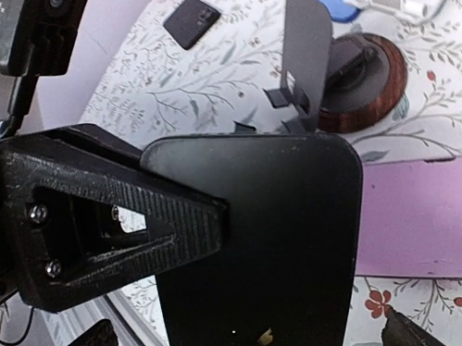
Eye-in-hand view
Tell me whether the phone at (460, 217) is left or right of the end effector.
right
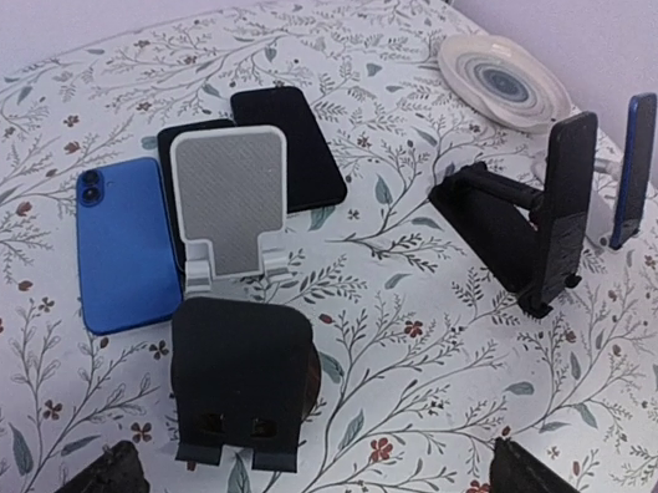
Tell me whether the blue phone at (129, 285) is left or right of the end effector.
left
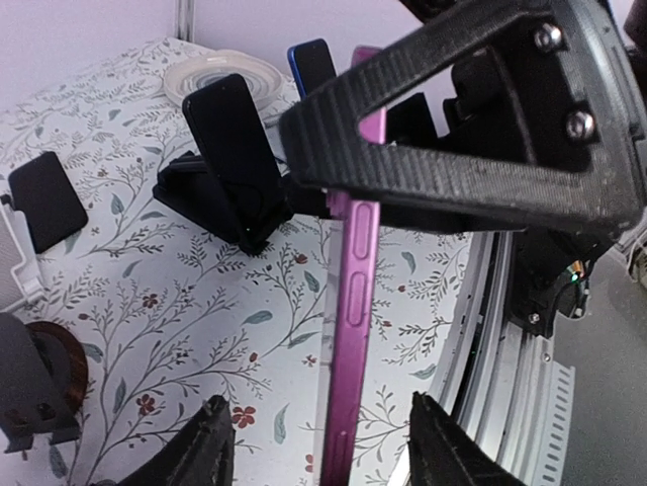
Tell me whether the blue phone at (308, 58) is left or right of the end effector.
left
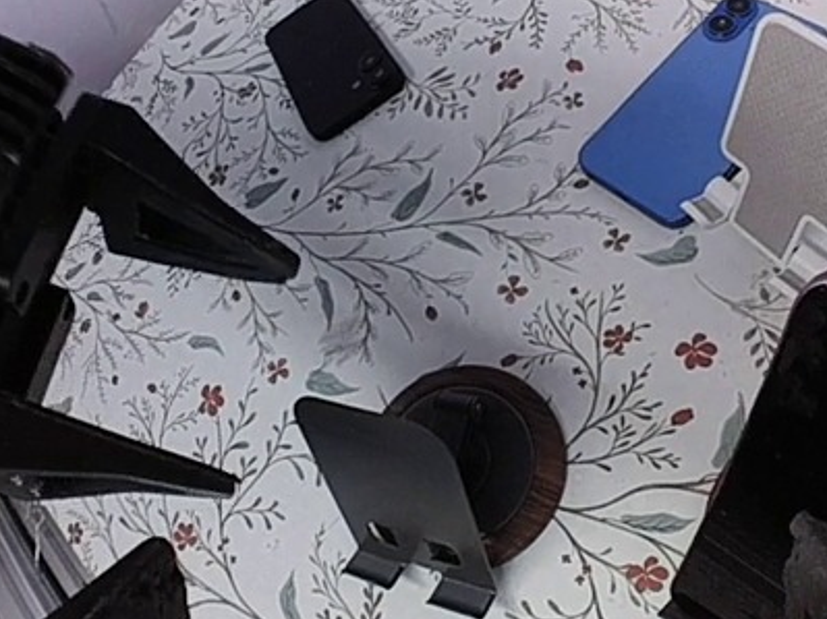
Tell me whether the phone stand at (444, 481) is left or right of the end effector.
left
